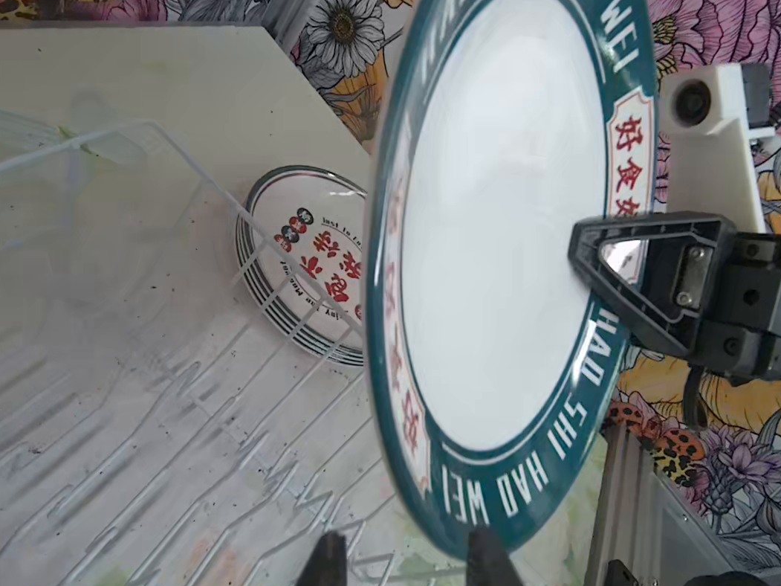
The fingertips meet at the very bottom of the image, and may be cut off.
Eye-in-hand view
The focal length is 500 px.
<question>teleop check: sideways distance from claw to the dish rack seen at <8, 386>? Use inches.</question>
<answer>9.1 inches left, roughly.</answer>
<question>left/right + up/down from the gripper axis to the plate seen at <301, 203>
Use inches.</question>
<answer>Move 3.9 inches left and 2.9 inches down.</answer>
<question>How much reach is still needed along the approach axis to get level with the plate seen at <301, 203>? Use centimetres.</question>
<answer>Roughly 40.9 centimetres ahead of the tips.</answer>
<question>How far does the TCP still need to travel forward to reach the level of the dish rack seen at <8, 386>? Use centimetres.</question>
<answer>17.5 centimetres ahead.</answer>
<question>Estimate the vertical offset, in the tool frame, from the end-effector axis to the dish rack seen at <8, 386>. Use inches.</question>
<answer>Go 3.8 inches down.</answer>
